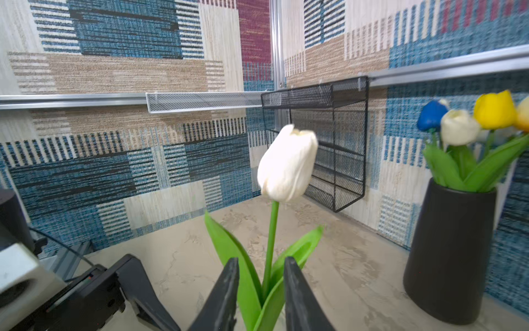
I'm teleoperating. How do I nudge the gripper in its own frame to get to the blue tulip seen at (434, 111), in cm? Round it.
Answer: 25 cm to the right; 3 cm up; 20 cm forward
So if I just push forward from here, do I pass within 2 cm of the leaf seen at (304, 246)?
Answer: no
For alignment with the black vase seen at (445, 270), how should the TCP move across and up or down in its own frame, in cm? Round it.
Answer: 29 cm to the right; 18 cm down
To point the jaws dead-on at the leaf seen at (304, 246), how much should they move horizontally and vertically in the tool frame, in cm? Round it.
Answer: 3 cm to the right; 2 cm down
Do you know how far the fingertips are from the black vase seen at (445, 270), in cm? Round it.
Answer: about 36 cm
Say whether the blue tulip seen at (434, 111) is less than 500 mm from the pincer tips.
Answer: yes
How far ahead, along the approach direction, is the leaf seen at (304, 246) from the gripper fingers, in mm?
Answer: about 31 mm
